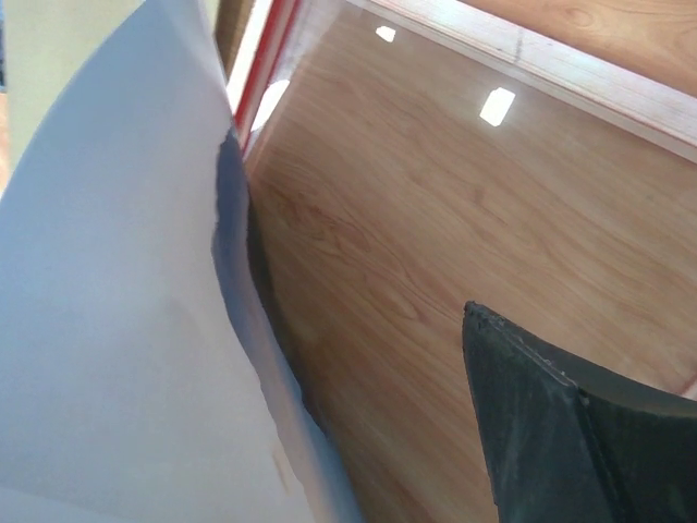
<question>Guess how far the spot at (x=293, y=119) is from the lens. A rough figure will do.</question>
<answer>32 centimetres.</answer>
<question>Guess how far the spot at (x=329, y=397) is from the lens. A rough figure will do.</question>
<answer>33 centimetres.</answer>
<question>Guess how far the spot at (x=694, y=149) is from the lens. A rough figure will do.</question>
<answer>19 centimetres.</answer>
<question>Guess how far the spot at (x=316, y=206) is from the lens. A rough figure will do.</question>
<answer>32 centimetres.</answer>
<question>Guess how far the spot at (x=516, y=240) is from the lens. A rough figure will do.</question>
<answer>24 centimetres.</answer>
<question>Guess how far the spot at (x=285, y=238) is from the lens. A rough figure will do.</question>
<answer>34 centimetres.</answer>
